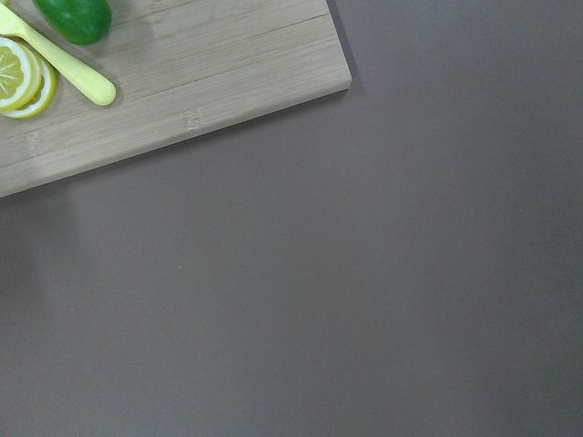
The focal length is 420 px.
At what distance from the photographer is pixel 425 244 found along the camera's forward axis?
38.1cm

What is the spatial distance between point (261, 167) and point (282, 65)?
0.090m

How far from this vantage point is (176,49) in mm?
359

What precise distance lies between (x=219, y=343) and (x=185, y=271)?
0.228 ft

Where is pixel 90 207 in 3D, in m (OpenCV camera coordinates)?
(-0.175, -0.012, 0.369)

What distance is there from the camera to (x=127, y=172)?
0.371 metres

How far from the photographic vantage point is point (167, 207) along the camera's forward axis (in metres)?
0.372

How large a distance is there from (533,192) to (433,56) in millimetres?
154

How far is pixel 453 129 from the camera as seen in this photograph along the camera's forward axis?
385mm

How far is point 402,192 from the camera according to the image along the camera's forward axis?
0.381m

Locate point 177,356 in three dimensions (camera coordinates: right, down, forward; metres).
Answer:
(-0.100, 0.118, 0.369)

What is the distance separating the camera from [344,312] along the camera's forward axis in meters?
0.376

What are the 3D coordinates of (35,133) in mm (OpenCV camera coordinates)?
(-214, -73, 353)

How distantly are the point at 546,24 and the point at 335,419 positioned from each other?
41.0cm

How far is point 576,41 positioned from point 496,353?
0.299 m

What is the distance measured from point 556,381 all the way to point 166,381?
35.0cm

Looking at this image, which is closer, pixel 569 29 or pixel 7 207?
pixel 7 207

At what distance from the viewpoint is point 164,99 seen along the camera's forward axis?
358 millimetres

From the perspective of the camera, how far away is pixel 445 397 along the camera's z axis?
1.241 feet
